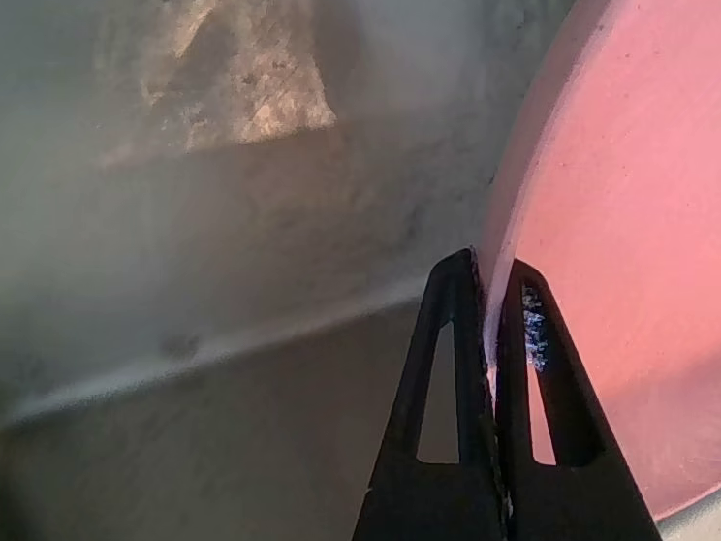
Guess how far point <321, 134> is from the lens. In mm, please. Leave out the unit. 330
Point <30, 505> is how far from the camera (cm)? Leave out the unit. 28.2
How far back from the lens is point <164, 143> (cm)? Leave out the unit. 29.6
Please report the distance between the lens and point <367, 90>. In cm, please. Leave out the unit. 33.2
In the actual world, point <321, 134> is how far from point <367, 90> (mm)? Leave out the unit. 33
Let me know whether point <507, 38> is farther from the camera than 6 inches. yes
